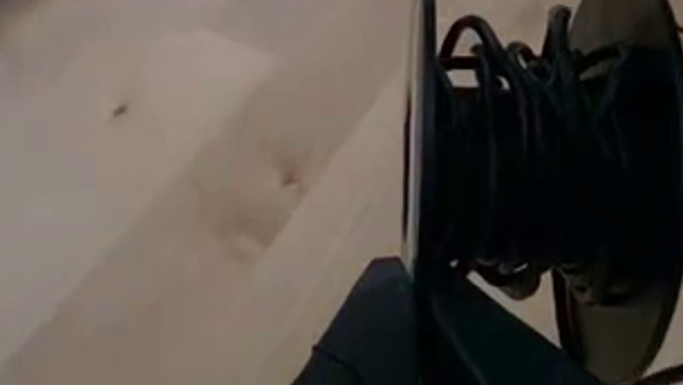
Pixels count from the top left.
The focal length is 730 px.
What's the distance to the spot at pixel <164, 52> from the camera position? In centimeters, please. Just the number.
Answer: 30.0
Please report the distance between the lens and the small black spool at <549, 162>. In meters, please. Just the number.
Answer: 0.111
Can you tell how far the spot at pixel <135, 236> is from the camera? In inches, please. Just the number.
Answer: 9.4
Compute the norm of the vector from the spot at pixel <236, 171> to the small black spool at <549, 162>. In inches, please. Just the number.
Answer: 6.5
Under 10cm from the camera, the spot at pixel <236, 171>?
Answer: No
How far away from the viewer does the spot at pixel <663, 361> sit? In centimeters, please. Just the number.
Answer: 22.2
